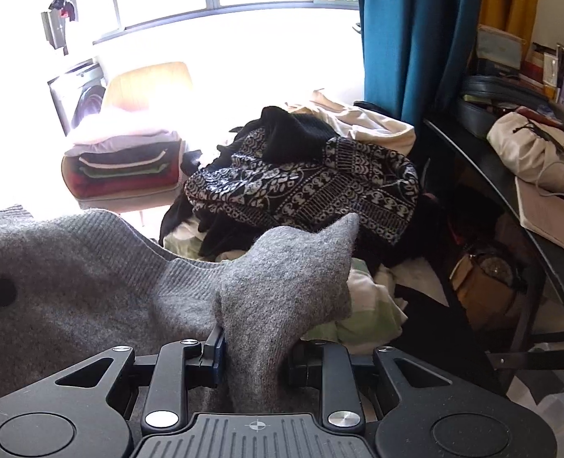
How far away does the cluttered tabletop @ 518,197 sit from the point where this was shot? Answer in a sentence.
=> The camera's distance to the cluttered tabletop @ 518,197 comes out to 42.1 cm.
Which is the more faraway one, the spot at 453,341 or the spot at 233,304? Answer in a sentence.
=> Comparing how far the spot at 453,341 and the spot at 233,304 are from the camera, the farther is the spot at 453,341.
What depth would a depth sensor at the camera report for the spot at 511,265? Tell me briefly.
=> The spot at 511,265 sits 69.4 cm from the camera.
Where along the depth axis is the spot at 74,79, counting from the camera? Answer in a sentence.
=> In this image, the depth of the spot at 74,79 is roughly 141.5 cm.
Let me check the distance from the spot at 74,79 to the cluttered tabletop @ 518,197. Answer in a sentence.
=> From the spot at 74,79 to the cluttered tabletop @ 518,197 it is 208.7 cm.
